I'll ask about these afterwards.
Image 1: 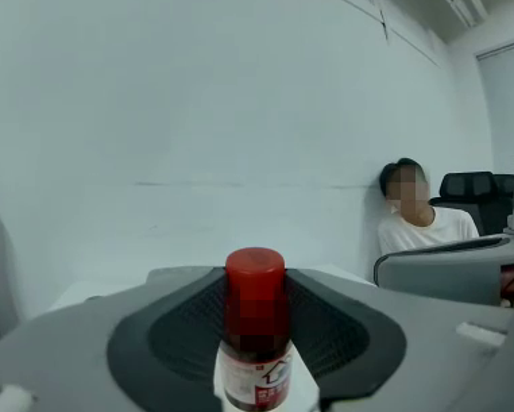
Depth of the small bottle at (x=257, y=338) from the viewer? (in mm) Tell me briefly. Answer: The camera is 102mm from the small bottle at (x=257, y=338).
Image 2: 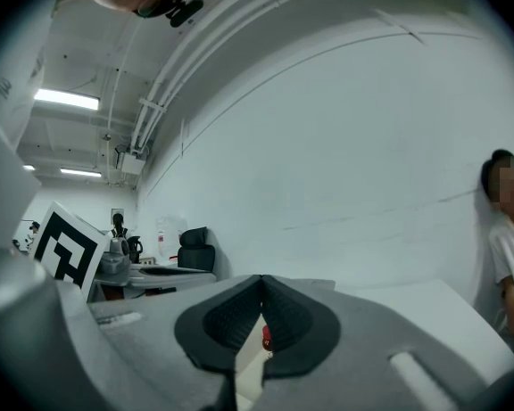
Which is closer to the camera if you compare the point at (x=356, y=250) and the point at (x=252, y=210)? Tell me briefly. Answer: It's the point at (x=356, y=250).
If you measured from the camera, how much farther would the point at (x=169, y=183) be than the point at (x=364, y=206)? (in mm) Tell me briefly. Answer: Roughly 1256mm.
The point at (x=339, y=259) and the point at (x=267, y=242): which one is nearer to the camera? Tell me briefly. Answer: The point at (x=339, y=259), I think.
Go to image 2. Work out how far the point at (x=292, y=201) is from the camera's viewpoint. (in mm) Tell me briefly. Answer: About 667mm from the camera.
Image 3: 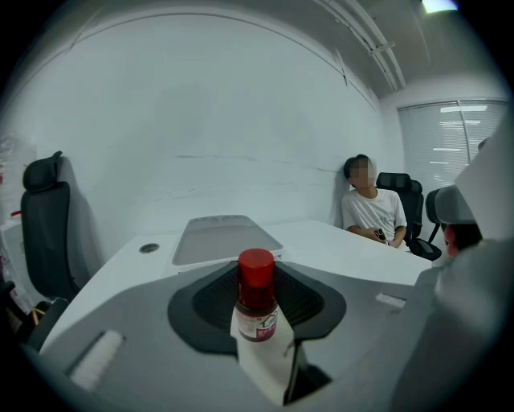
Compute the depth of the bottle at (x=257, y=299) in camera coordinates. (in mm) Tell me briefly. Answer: 90mm, roughly.
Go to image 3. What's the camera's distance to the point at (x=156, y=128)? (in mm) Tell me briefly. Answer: Somewhere near 346mm.
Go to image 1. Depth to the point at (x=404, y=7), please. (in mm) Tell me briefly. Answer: Looks like 1079mm.
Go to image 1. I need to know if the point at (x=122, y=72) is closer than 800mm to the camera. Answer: yep
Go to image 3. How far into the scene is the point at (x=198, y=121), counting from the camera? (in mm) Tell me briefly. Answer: It's 407mm away.
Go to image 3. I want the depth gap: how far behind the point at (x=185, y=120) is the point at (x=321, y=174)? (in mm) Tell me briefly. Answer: Just about 319mm.
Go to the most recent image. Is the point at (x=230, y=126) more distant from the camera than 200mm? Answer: yep
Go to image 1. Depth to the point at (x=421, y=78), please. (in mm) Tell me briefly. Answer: Looks like 1118mm.
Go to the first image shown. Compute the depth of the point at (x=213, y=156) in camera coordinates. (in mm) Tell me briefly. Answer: It's roughly 628mm from the lens.
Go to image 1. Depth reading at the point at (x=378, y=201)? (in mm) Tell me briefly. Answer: Depth: 945mm.
